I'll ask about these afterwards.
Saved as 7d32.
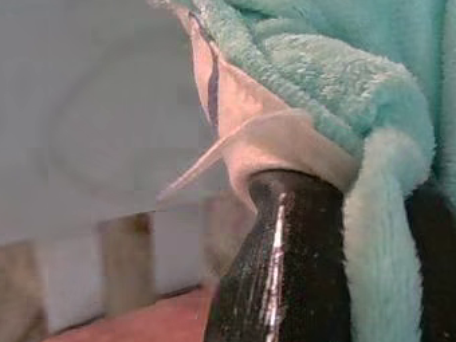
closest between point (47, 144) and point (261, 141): point (261, 141)
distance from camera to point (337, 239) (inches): 2.6
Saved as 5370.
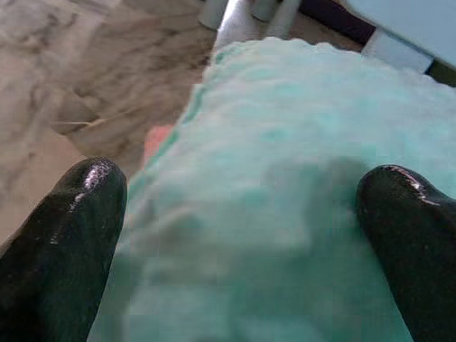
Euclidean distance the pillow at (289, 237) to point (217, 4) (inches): 50.7
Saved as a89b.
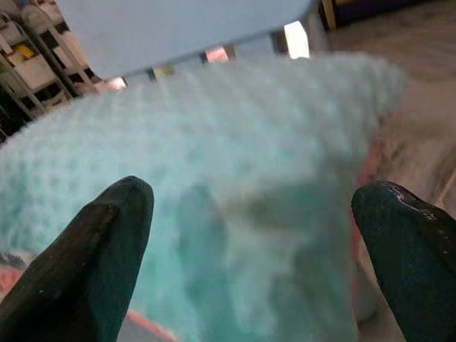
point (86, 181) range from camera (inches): 7.2
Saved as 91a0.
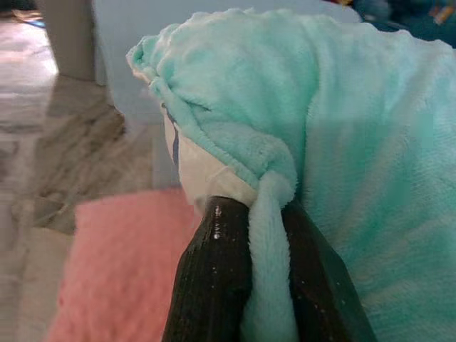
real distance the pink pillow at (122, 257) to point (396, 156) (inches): 13.4
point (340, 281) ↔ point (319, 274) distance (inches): 0.2
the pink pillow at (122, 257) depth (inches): 14.1
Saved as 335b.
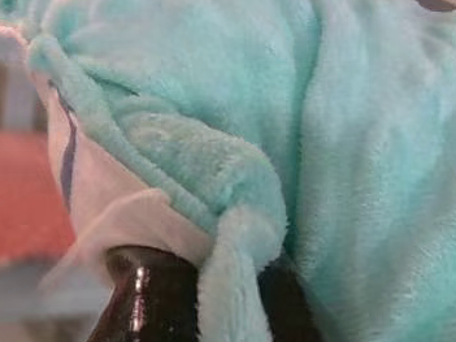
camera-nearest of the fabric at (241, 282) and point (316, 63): fabric at (241, 282)
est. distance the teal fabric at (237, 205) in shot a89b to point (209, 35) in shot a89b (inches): 11.4
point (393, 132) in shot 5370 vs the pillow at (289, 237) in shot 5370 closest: pillow at (289, 237) in shot 5370
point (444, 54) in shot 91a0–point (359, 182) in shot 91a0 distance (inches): 3.1
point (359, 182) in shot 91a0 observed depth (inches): 3.9
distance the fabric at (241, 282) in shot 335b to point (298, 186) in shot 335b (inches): 1.9
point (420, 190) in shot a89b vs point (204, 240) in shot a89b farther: point (420, 190) in shot a89b
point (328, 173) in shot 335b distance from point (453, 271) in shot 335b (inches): 1.1
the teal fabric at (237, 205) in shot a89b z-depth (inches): 5.4
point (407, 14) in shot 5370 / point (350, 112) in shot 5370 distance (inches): 6.7
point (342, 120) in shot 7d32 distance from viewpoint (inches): 3.0
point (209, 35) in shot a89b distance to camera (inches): 14.5
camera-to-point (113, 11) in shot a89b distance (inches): 16.3
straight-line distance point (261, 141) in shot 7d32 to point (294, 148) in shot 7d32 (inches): 0.3
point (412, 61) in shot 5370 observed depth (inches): 11.3
